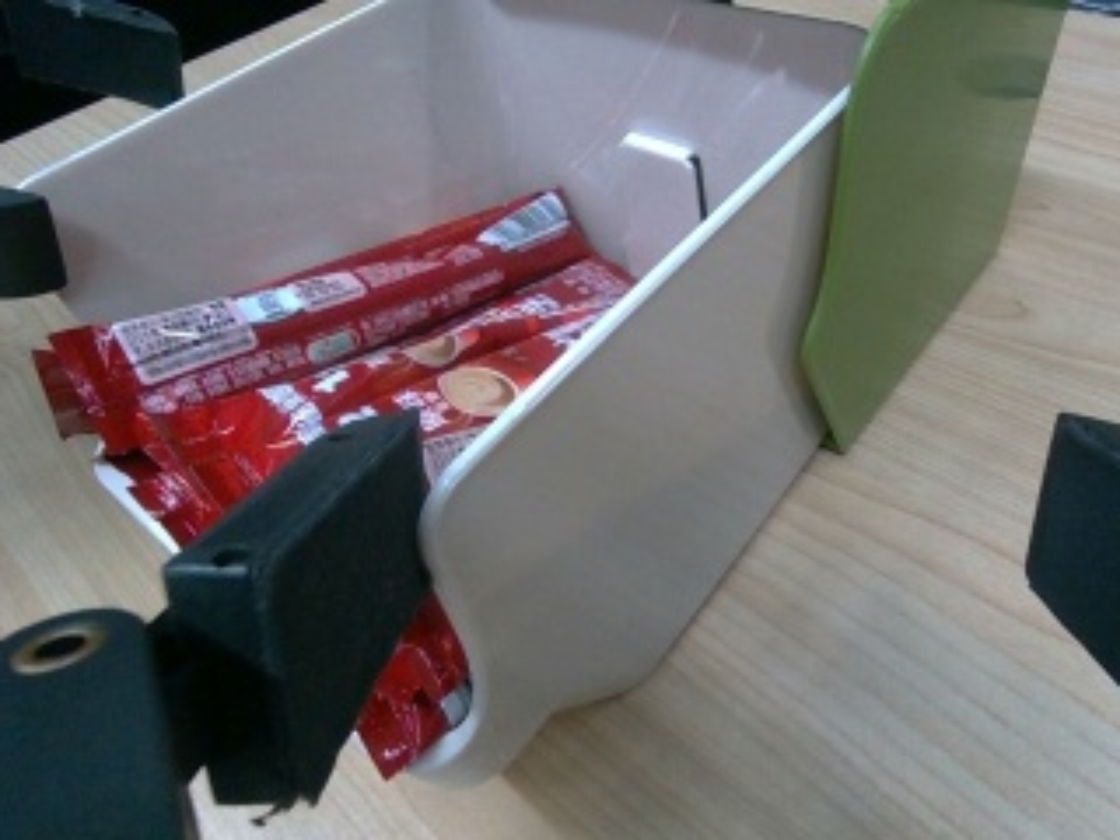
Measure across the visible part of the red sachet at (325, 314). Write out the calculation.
Actual size ≈ 13.4 cm
Edges: (83, 395), (578, 230)
Apparent size = √((578 − 83)² + (395 − 230)²) = 522 px
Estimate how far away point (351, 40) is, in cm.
19.1
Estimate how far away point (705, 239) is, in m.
0.106
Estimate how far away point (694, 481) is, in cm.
15.0
